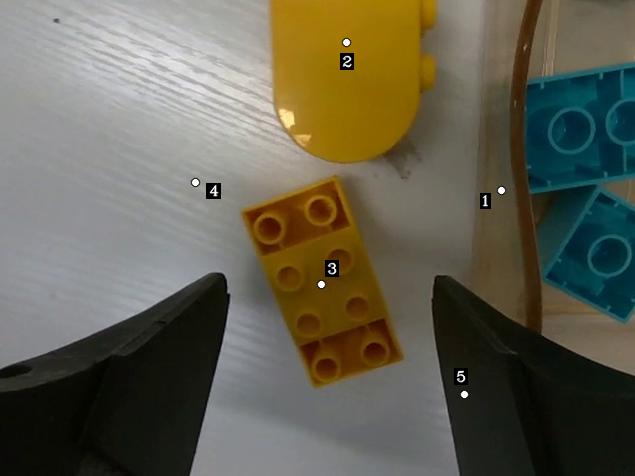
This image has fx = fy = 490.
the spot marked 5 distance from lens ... 10.7 cm
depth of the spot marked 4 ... 16.4 cm
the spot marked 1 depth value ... 15.8 cm
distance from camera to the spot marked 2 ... 12.2 cm
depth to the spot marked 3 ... 15.1 cm
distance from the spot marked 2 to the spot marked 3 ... 7.1 cm
